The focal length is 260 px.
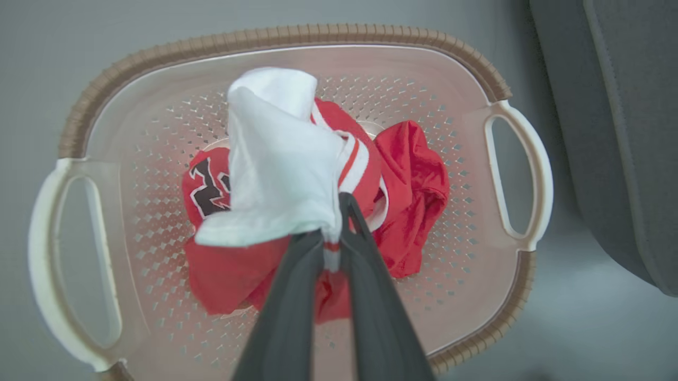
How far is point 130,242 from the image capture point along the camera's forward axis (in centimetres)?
16.7

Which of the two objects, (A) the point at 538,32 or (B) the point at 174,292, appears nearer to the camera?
(B) the point at 174,292

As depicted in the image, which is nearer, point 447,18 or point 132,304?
point 132,304

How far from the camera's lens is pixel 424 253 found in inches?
10.99

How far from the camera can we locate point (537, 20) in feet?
1.189

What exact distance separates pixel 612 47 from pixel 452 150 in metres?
0.220

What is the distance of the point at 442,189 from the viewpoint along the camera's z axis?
0.786 ft

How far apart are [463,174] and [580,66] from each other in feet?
0.771

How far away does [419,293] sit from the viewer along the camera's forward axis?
0.242m

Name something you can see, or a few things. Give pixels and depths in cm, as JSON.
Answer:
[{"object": "basket", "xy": [286, 34], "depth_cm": 16.4}, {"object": "clothing", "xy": [413, 175], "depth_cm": 24.6}]

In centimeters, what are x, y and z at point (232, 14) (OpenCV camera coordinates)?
(-13.3, -20.9, 31.3)

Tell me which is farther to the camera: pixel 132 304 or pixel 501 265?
pixel 501 265

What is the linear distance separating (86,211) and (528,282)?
1.425 feet

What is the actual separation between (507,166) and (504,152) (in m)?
0.021

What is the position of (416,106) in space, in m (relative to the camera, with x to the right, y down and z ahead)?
(0.073, -0.072, 0.243)

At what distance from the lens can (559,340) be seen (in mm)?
383

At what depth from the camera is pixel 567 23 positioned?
31.0 centimetres

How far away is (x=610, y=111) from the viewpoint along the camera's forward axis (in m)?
0.276
